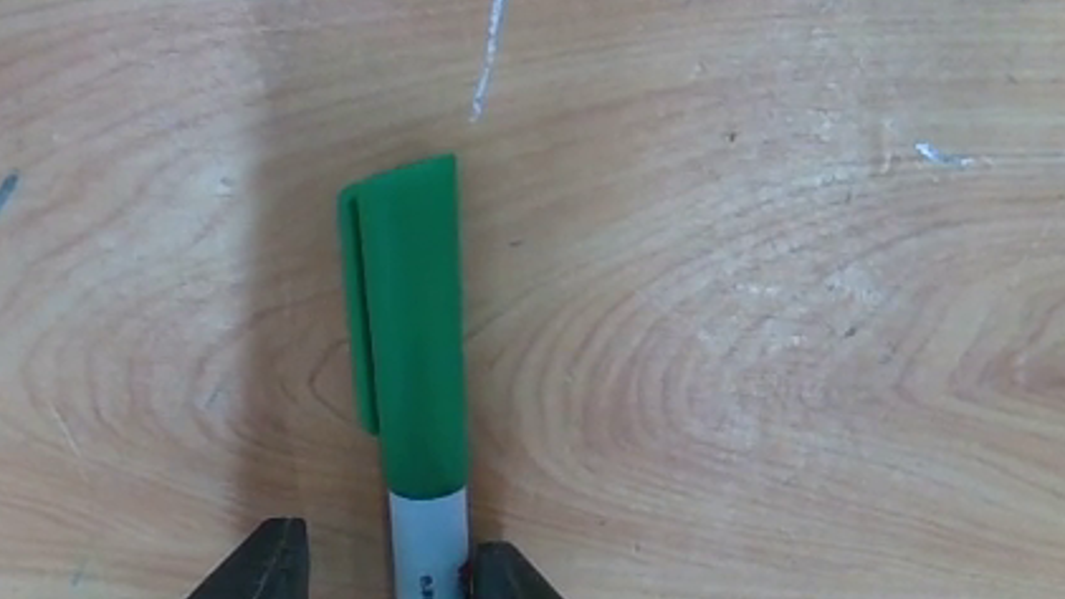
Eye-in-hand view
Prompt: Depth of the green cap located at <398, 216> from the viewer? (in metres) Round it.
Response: In this image, the depth of the green cap located at <398, 216> is roughly 0.13 metres.

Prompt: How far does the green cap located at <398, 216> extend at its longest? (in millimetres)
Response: The object referred to as the green cap located at <398, 216> is roughly 40 millimetres long.

